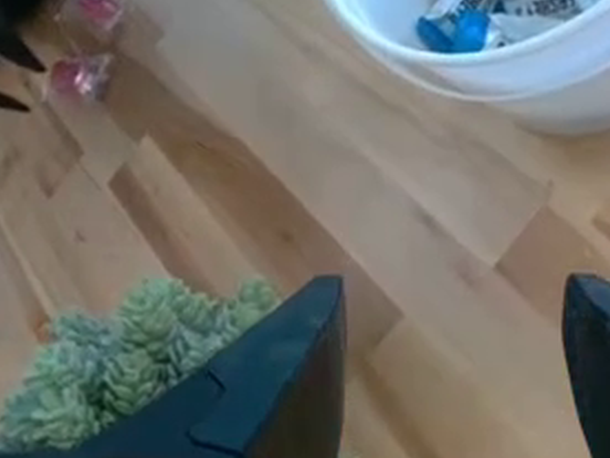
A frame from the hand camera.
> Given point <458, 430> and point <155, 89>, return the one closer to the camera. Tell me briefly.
Going with point <458, 430>.
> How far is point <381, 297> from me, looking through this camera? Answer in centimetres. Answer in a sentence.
The camera is 35.5 cm from point <381, 297>.
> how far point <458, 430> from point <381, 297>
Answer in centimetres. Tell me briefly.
7.4 cm or so.
